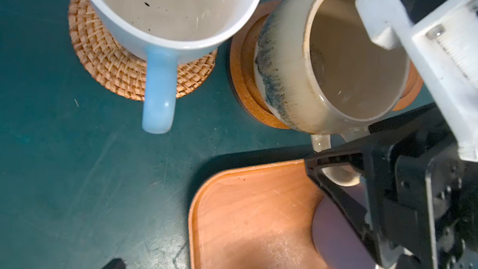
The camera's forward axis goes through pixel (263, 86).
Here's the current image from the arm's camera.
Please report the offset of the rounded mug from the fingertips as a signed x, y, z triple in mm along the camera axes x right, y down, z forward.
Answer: [11, -60, 68]
